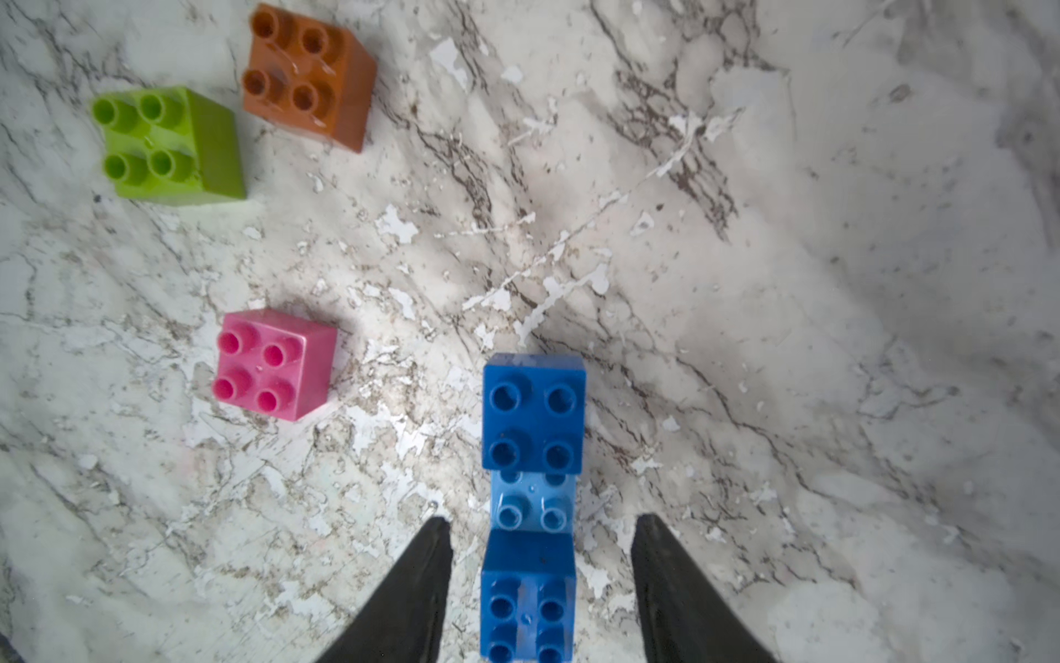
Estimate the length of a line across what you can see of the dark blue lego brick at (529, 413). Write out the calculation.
Physical size ≈ 3.0 cm
Opposite edges: (483, 412), (584, 415)
Apparent size = sqrt((584 - 483)^2 + (415 - 412)^2) = 101 px
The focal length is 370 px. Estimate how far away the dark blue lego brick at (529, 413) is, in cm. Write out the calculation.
Distance from the camera = focal length * physical size / apparent size = 370 * 3.0 / 101 = 11.0 cm
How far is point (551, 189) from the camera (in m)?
0.141
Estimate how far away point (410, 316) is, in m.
0.150
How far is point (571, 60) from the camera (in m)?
0.134
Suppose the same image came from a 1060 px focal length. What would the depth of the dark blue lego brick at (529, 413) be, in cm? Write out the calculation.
Distance from the camera = focal length * physical size / apparent size = 1060 * 3.0 / 101 = 31.5 cm
